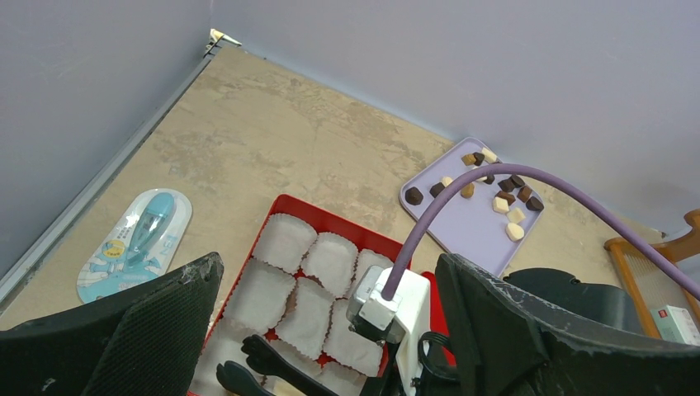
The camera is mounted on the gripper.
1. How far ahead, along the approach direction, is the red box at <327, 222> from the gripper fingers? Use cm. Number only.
23.0
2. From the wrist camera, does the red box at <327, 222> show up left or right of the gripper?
left
